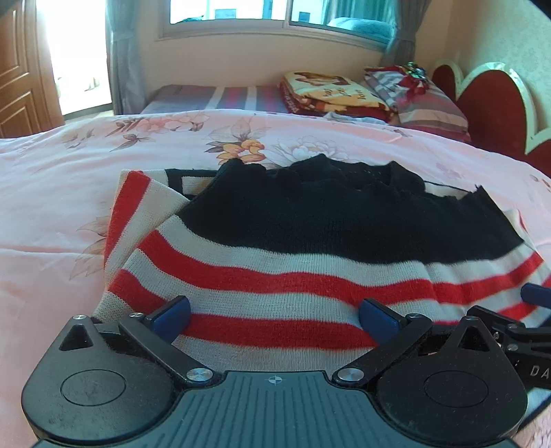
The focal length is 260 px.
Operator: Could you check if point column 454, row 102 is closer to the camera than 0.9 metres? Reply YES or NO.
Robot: NO
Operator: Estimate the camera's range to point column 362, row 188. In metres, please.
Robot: 0.240 metres
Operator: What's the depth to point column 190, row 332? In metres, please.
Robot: 0.130 metres
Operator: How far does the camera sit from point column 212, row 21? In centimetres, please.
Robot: 117.5 centimetres
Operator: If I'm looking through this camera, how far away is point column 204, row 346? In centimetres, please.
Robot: 12.7 centimetres
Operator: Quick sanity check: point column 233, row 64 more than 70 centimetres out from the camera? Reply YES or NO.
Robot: YES
